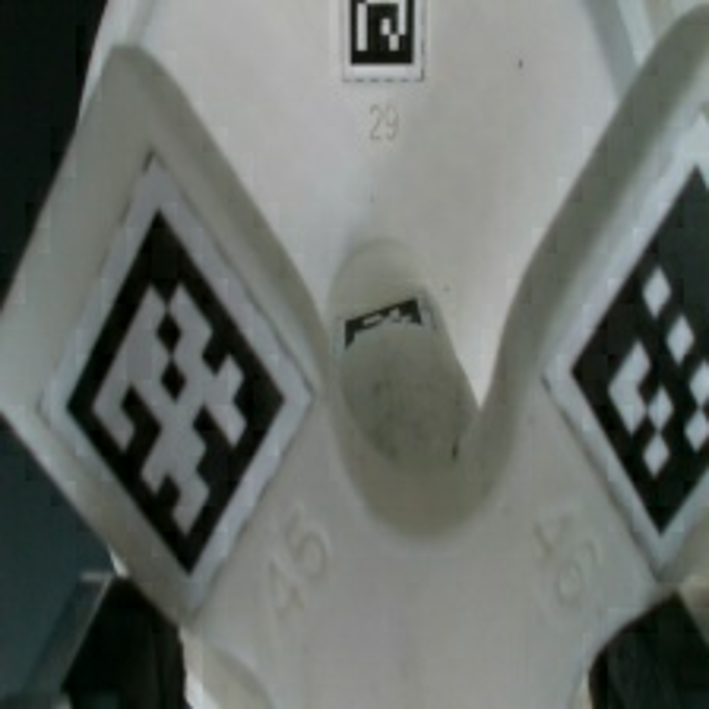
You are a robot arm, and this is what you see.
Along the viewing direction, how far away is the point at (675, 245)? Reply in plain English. 61 mm from the camera.
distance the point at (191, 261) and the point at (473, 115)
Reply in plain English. Estimated: 123 mm.
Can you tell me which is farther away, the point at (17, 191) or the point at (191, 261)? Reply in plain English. My answer is the point at (17, 191).
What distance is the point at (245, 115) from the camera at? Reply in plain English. It's roughly 163 mm from the lens.
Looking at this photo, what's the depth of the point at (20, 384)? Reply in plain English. Depth: 62 mm.
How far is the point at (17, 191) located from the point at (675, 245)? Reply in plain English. Roughly 191 mm in a straight line.
